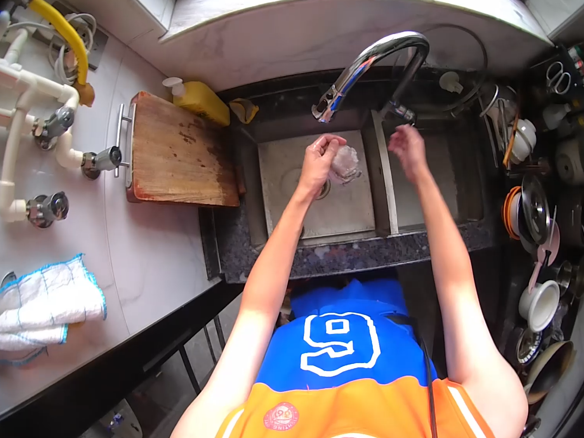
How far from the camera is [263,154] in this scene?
900mm

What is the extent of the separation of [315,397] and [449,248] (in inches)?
13.29

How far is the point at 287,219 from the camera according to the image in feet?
1.385

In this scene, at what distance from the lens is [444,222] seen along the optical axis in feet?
1.270

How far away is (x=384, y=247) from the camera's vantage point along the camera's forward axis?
2.131ft

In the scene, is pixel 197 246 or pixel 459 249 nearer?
pixel 459 249

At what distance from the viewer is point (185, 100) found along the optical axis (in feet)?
1.629

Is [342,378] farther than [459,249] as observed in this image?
No

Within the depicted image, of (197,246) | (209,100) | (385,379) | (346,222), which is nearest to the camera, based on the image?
(385,379)

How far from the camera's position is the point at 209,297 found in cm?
66.4

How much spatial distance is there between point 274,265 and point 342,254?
308 millimetres

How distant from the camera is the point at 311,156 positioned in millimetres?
425

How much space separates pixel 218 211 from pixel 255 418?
587 millimetres

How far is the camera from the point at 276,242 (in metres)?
0.421

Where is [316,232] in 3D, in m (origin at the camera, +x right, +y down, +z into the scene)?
(0.092, 0.049, 0.885)

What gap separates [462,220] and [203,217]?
0.898 metres

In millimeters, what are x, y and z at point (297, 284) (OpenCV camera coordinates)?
(19, 253, 904)

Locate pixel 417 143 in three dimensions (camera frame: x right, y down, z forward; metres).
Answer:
(0.267, -0.163, 0.444)

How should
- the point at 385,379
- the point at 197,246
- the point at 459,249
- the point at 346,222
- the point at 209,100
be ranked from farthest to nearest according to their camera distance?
the point at 346,222, the point at 197,246, the point at 209,100, the point at 459,249, the point at 385,379

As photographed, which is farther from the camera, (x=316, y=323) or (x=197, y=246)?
(x=197, y=246)

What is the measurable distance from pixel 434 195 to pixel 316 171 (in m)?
0.239

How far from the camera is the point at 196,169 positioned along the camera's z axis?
1.710ft

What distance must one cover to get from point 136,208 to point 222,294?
0.438 metres
